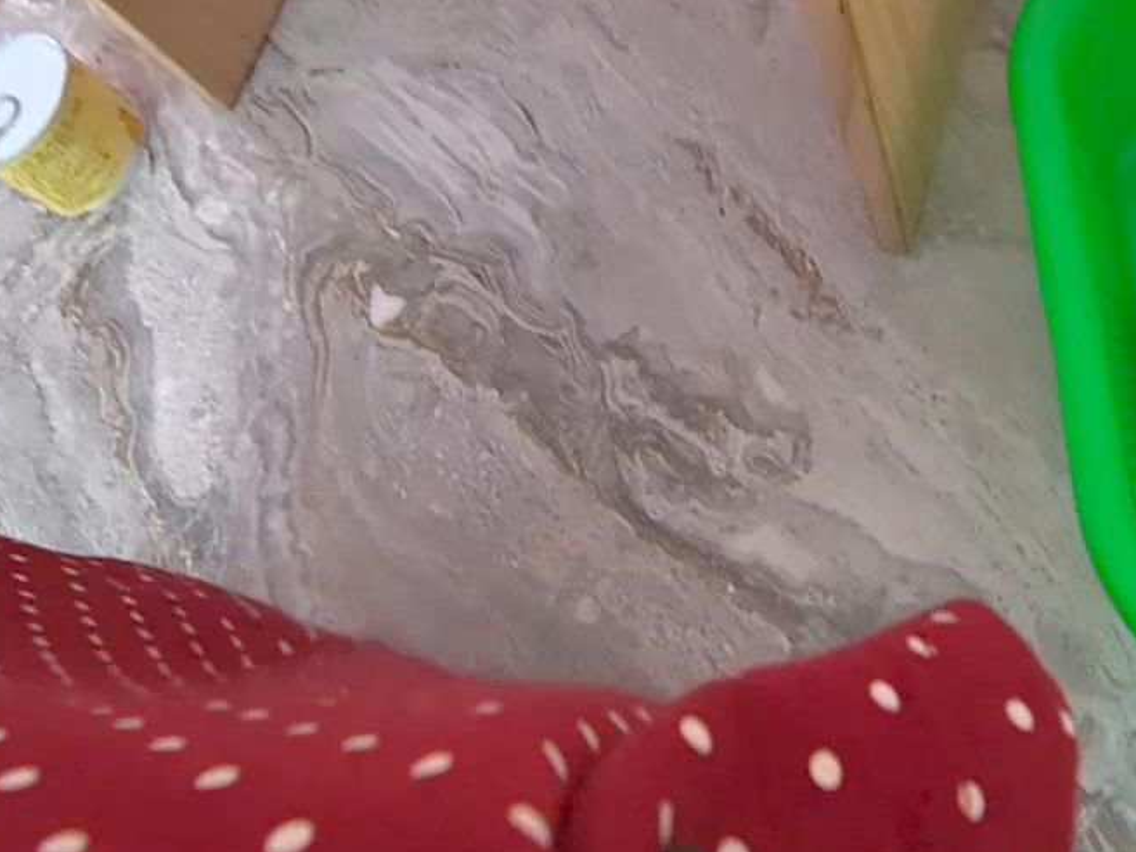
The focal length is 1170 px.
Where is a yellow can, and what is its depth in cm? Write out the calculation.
Pixel: (44, 115)
Opposite edges: (8, 184), (88, 67)
Size in pixels = √((88 - 8)² + (184 - 67)²) = 142 px
Physical size ≈ 7.1 cm
Depth = focal length · physical size / size in pixels = 1170 · 7.1 / 142 = 58.5 cm
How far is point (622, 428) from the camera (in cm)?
51.1
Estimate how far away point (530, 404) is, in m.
0.53
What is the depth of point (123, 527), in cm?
57.2
